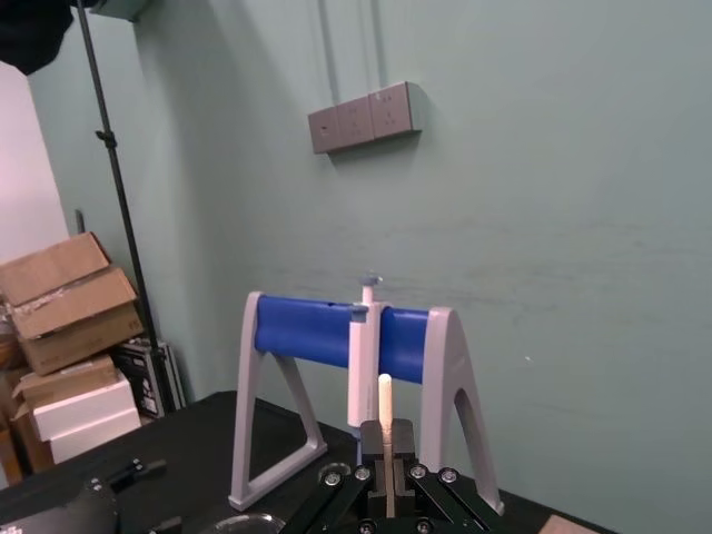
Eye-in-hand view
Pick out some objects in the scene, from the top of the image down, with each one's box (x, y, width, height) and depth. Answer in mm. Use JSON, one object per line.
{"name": "electrical wall socket", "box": [369, 82, 54, 57], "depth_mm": 806}
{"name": "electrical wall socket", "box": [336, 96, 38, 51], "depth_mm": 869}
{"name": "electrical wall socket", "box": [308, 107, 36, 47], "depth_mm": 932}
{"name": "cardboard box", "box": [0, 233, 110, 73], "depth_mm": 1596}
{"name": "cardboard box", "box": [10, 266, 126, 73], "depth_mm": 1729}
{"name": "blue and white pipette stand", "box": [229, 276, 275, 237], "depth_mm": 429}
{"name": "cardboard box", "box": [20, 304, 122, 71], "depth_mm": 1690}
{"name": "cardboard box", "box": [12, 355, 106, 54], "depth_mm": 1557}
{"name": "cardboard box", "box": [0, 367, 31, 55], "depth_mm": 1833}
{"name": "white box", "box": [33, 374, 103, 68], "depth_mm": 1554}
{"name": "cardboard box", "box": [11, 404, 44, 69], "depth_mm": 1664}
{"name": "white box", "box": [50, 408, 90, 55], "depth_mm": 1585}

